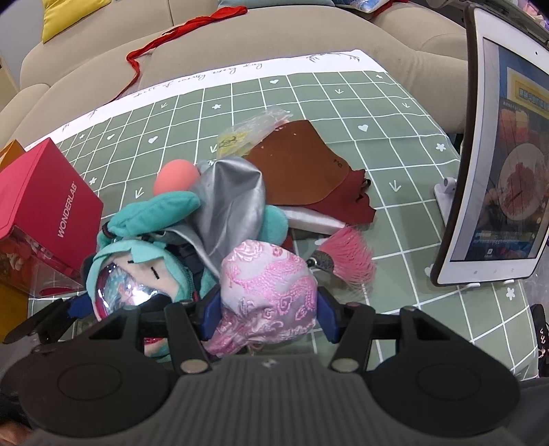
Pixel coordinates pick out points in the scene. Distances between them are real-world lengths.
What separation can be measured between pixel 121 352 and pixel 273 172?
169 millimetres

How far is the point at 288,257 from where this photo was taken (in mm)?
140

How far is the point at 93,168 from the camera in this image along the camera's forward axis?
30.6cm

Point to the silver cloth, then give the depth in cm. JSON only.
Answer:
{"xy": [230, 202], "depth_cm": 18.3}

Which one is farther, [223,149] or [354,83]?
[354,83]

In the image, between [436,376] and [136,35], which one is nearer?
[436,376]

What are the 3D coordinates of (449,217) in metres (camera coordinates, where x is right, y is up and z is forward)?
(0.122, 0.010, 0.145)

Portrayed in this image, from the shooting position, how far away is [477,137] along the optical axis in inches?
4.33

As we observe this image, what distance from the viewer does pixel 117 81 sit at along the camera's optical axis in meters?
0.49

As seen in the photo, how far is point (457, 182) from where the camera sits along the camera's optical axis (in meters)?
0.13

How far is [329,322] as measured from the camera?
10.8cm

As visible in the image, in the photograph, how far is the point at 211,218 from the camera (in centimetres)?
18.3

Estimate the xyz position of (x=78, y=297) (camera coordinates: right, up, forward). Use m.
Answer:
(-0.165, -0.057, 0.171)

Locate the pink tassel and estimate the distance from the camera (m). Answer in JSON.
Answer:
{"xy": [350, 257], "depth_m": 0.172}

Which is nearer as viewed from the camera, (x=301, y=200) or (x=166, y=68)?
(x=301, y=200)

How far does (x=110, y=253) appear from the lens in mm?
172

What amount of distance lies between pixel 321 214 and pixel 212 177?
0.09m

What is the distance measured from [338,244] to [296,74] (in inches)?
13.06

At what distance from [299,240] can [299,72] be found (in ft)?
1.04
